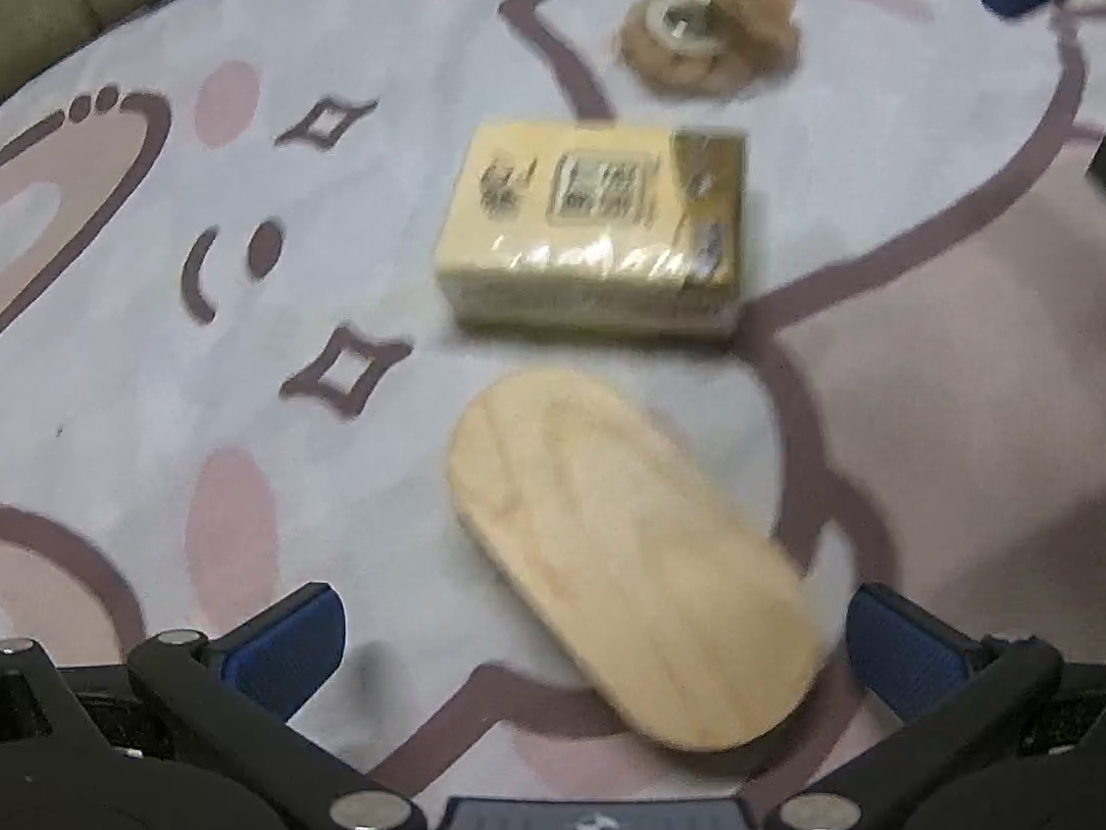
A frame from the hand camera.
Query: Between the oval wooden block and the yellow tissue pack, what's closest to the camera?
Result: The oval wooden block
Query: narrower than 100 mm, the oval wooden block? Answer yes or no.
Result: Yes
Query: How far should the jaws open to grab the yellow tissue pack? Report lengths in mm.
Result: 71 mm
